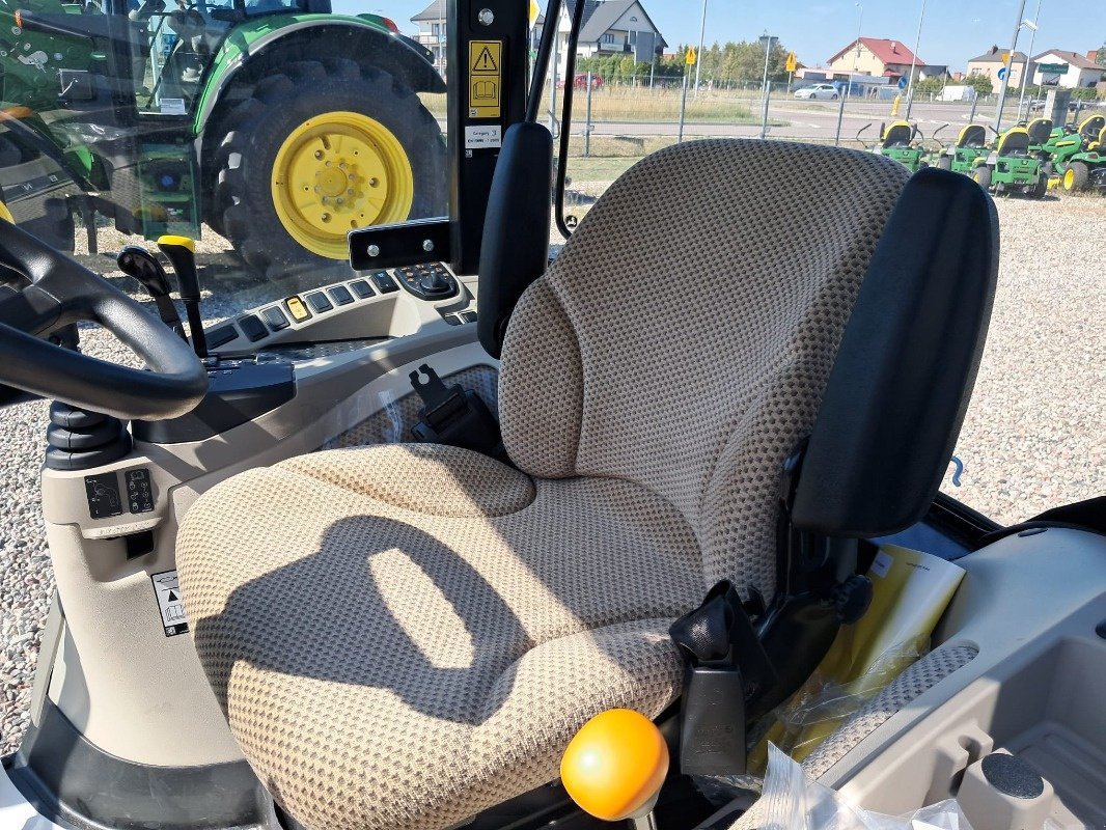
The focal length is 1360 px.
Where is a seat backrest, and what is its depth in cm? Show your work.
Pixel: (696, 332)
Opposite edges: (609, 475), (808, 146)
Size in the image = sqrt((808 - 609)^2 + (475 - 146)^2) = 385 px
Actual size: about 43.6 cm
Depth = focal length * actual size / size in the image = 1360 * 43.6 / 385 = 154.0 cm
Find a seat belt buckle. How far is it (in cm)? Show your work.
Pixel: (719, 682)
Opposite edges: (715, 775), (723, 580)
Size in the image = sqrt((723 - 715)^2 + (775 - 580)^2) = 195 px
Actual size: about 18.7 cm
Depth = focal length * actual size / size in the image = 1360 * 18.7 / 195 = 130.4 cm
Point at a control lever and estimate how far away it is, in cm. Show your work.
Pixel: (187, 284)
Opposite edges: (174, 236), (204, 357)
Size in the image = sqrt((204 - 174)^2 + (357 - 236)^2) = 125 px
Actual size: about 16.6 cm
Depth = focal length * actual size / size in the image = 1360 * 16.6 / 125 = 180.6 cm
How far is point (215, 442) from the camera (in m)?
1.702
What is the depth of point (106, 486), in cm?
160.0
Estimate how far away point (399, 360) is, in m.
1.921
